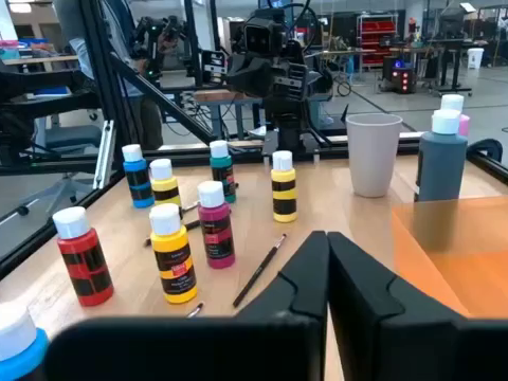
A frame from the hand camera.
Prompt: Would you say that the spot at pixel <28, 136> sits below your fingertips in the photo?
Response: No.

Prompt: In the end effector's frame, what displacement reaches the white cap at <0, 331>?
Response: Go 17.6 centimetres to the left, 8.7 centimetres down and 5.4 centimetres forward.

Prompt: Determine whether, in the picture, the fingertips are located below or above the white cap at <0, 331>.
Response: The fingertips appear above the white cap at <0, 331> in the picture.

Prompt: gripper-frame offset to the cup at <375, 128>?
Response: Measured from the fingertips in the gripper frame, the cup at <375, 128> lies 10.2 centimetres to the right, 3.9 centimetres down and 40.2 centimetres forward.

